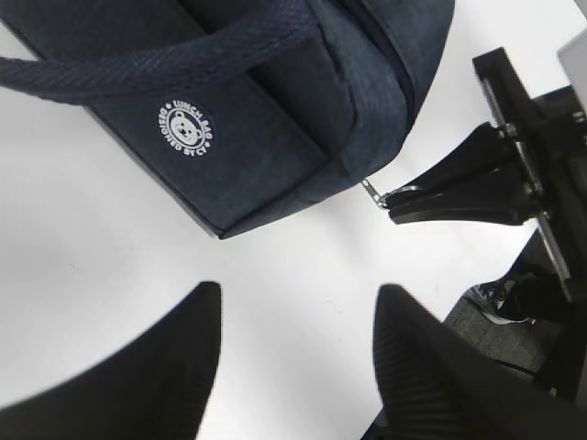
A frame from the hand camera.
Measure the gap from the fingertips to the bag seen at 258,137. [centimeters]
~12.2cm
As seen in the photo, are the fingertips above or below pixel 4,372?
above
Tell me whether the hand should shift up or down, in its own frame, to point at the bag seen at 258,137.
up
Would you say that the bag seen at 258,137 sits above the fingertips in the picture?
yes
